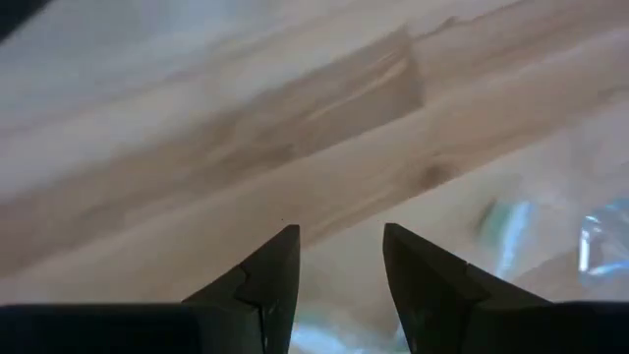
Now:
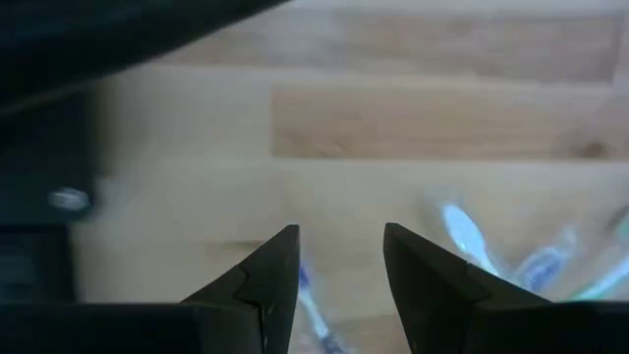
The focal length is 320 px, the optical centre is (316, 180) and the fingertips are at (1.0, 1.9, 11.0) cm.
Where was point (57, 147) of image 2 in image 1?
out of view
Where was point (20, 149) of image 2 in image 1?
out of view
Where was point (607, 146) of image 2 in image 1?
[445, 165]
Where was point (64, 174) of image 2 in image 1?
out of view
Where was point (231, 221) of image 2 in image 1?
out of view
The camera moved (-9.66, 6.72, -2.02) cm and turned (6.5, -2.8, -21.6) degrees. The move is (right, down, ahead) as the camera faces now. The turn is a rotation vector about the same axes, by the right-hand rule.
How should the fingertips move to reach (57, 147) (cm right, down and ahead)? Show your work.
Same point in image 1: out of view, so can't triangulate
Estimated depth ~ 14.1 cm
Right of the camera ~ -11.6 cm
Down from the camera ~ -1.4 cm
Offset = (right, down, depth) - fingertips = (-11.6, -1.4, 14.1) - (1.0, 1.9, 11.0) = (-12.6, -3.3, 3.1) cm
Would closing now pinch that exact spot? no
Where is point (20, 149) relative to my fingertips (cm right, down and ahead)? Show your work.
Same point in image 1: out of view, so can't triangulate
Estimated depth ~ 13.7 cm
Right of the camera ~ -12.9 cm
Down from the camera ~ -1.3 cm
Offset = (right, down, depth) - fingertips = (-12.9, -1.3, 13.7) - (1.0, 1.9, 11.0) = (-13.9, -3.2, 2.7) cm
Would closing now pinch that exact spot? no
